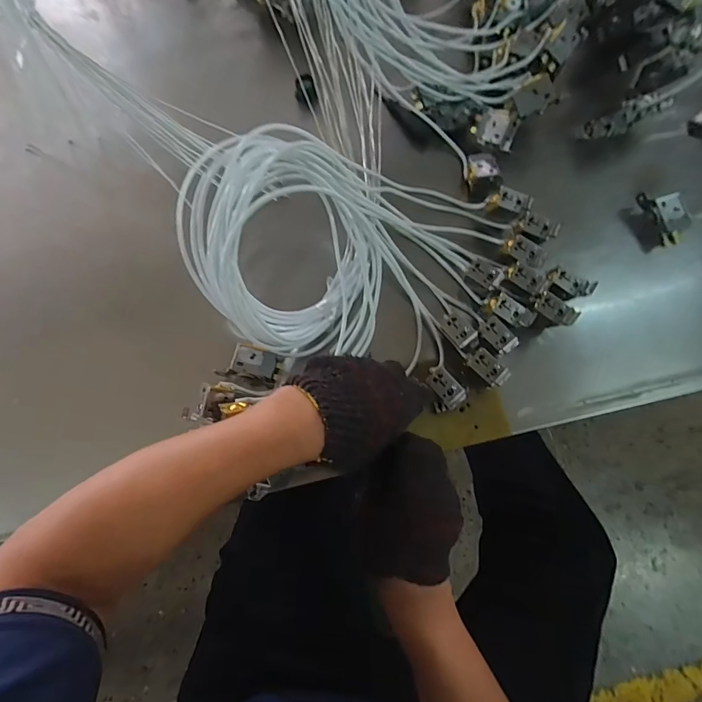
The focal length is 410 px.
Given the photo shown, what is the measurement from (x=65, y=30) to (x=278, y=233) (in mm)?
436

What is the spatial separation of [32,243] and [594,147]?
31.36 inches

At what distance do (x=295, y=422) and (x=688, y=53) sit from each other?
0.616 meters

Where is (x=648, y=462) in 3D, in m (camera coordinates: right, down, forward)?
(0.743, 0.279, 1.021)

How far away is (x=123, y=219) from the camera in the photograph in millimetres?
596

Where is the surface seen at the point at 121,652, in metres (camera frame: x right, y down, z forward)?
(-0.610, 0.801, 1.086)

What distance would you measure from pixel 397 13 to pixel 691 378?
0.544m

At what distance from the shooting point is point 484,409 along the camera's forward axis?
0.429m

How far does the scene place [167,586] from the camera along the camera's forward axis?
116.5 centimetres

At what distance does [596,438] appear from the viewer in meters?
1.109

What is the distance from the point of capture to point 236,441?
0.293 meters

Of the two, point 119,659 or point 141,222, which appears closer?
point 141,222

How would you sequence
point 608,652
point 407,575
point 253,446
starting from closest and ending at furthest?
point 253,446 → point 407,575 → point 608,652

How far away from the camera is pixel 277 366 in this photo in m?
0.442

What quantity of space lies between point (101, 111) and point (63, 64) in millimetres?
59

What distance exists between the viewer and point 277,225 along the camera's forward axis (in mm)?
535

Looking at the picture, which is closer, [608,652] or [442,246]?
[442,246]

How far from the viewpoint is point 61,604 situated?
262 millimetres

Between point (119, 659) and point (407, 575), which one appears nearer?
point (407, 575)

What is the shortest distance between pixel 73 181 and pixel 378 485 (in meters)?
0.575

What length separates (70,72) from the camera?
0.510 meters

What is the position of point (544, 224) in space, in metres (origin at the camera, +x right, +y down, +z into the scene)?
(0.210, -0.137, 0.443)

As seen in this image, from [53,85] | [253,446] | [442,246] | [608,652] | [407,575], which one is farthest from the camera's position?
[608,652]
